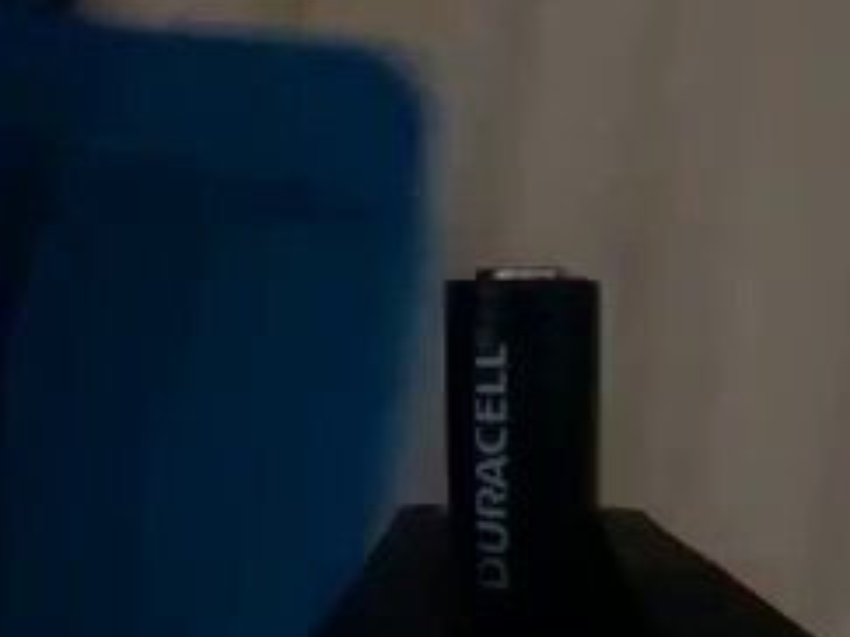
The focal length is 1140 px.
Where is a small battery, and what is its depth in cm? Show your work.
Position in the image: (526, 309)
Edges: (452, 544), (596, 544)
Apparent span = 596 - 452 = 144 px
True span ≈ 1.2 cm
Depth = focal length × true span / apparent span = 1140 × 1.2 / 144 = 9.5 cm
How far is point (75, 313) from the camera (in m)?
0.296
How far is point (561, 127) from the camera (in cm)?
28.7
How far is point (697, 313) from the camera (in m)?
0.275
